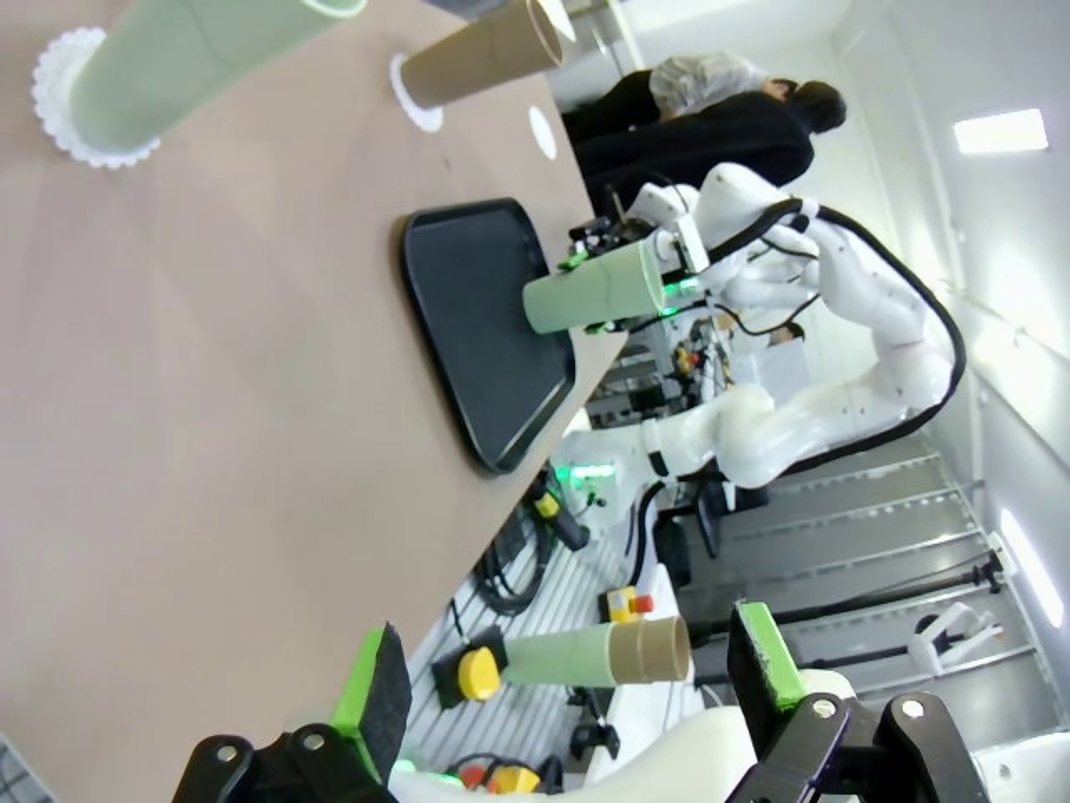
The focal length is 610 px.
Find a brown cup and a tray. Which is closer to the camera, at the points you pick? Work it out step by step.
Brown cup: at (485, 62), depth ≈ 53.5 cm
Tray: at (477, 327), depth ≈ 61.7 cm
Depths: 53.5 < 61.7
Closer: brown cup
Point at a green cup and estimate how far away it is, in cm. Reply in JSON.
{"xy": [597, 295], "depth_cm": 69.5}
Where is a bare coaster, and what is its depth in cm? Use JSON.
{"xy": [542, 132], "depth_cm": 98.3}
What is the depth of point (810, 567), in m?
3.825
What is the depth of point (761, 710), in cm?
9.8
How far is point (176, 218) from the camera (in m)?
0.303
